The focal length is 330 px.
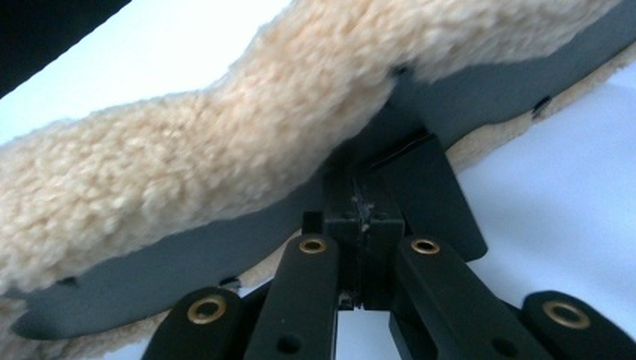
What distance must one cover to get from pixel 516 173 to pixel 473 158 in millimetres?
22

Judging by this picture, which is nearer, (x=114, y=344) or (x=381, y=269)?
(x=381, y=269)

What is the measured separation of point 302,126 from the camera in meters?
0.077

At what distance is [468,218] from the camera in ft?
0.453

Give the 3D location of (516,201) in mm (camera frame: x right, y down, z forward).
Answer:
(98, 11, 160)

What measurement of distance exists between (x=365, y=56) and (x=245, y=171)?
3.9 centimetres

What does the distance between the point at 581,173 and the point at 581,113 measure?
39mm

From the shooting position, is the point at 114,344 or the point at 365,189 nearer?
the point at 365,189

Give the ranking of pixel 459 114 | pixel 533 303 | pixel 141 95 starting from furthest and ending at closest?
pixel 141 95
pixel 459 114
pixel 533 303

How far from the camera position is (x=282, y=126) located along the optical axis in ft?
0.250

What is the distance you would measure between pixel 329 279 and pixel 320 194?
62 millimetres

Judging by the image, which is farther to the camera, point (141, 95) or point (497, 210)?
point (141, 95)

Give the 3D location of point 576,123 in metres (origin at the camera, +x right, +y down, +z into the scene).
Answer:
(0.138, -0.030, 0.172)

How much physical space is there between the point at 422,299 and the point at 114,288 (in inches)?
3.98

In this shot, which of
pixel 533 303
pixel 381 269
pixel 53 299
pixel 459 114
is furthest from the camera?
pixel 459 114

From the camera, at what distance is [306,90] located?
7.3cm

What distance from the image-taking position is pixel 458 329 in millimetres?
50

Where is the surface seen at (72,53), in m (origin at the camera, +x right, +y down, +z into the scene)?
(-0.279, -0.144, 0.369)

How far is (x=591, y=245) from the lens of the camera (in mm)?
142

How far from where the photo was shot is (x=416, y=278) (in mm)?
64

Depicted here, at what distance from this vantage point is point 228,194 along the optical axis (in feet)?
0.274

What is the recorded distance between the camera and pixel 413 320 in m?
0.071

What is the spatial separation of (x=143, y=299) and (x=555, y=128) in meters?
0.219
